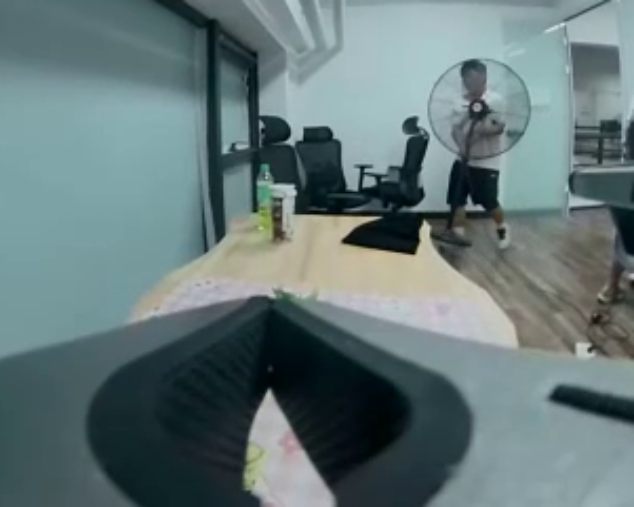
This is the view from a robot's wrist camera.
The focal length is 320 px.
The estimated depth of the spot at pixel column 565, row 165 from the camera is 3.28 meters.
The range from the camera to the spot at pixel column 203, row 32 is 1.40 meters.
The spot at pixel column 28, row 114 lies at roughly 0.60 meters from the camera.
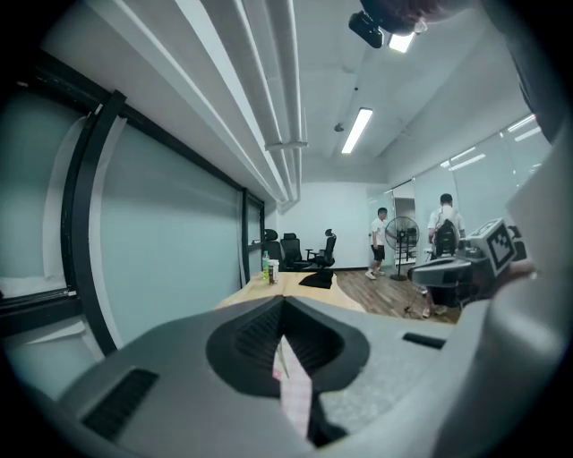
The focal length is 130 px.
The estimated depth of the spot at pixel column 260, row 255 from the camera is 2.58 meters.
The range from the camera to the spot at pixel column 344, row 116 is 2.02 meters.
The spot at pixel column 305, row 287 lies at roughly 0.93 meters from the camera.
